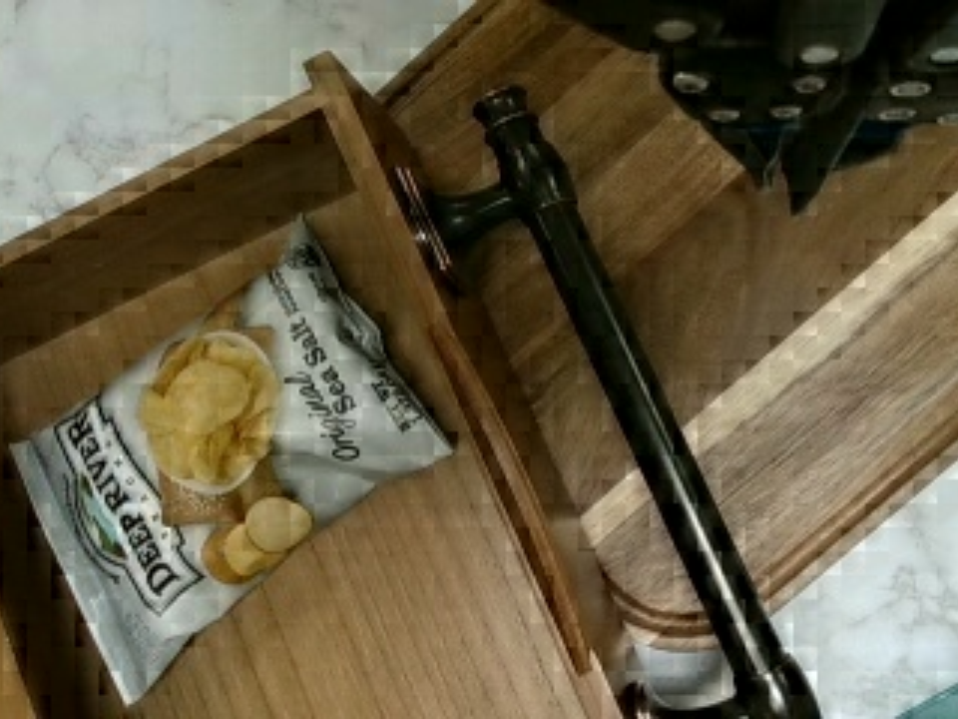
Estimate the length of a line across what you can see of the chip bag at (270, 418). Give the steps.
True size ≈ 17.2 cm
Edge pixels: (69, 577), (380, 332)
Size in pixels = √((380 - 69)² + (577 - 332)²) = 396 px
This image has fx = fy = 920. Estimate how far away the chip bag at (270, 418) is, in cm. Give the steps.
Depth = focal length · true size / size in pixels = 920 · 17.2 / 396 = 40.0 cm
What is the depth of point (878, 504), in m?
0.416
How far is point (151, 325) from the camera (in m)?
0.444
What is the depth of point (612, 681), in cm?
33.5
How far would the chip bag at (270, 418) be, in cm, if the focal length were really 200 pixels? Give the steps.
Depth = focal length · true size / size in pixels = 200 · 17.2 / 396 = 8.7 cm
